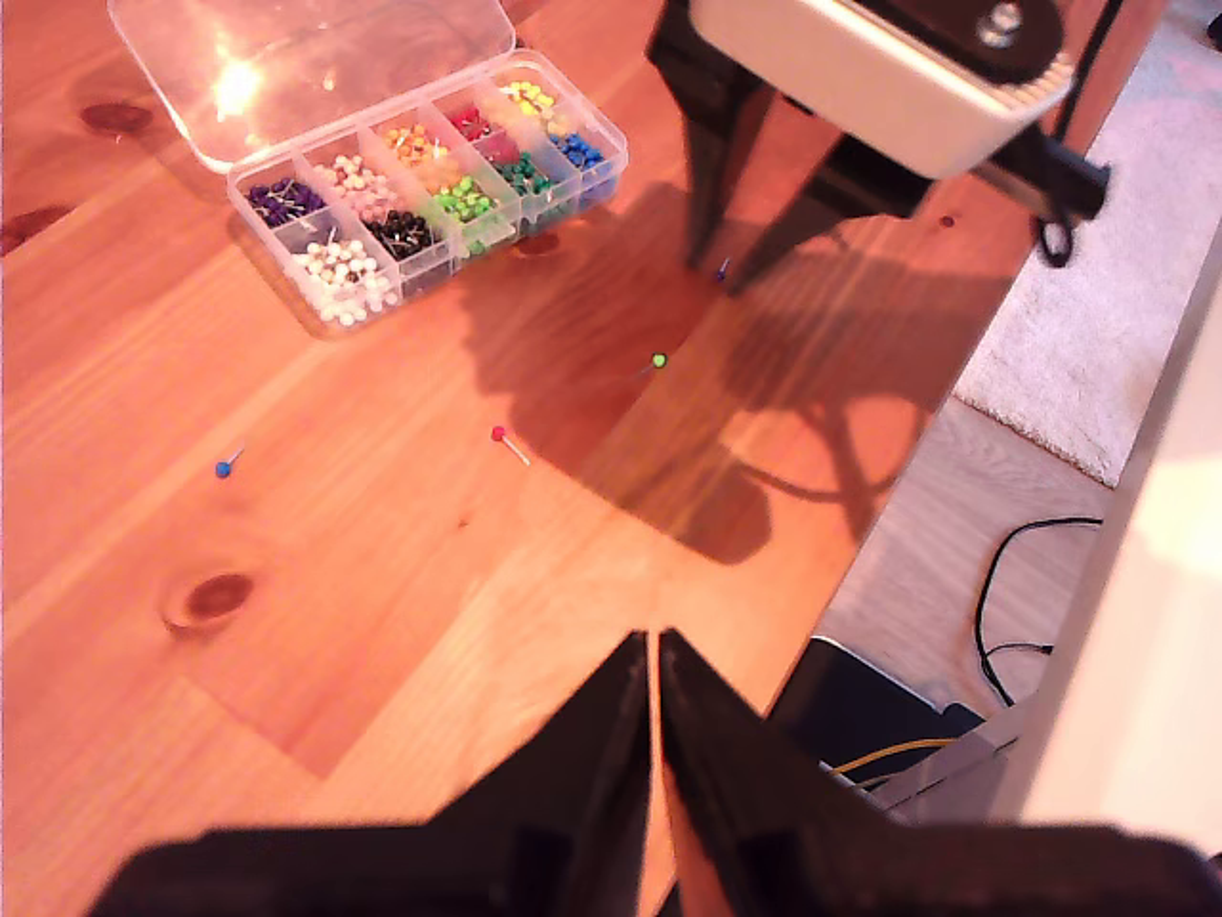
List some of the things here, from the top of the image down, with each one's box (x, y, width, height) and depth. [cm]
1. white rug: [955, 0, 267, 487]; 136.7 cm
2. clear plastic compartment box: [109, 0, 519, 332]; 30.0 cm

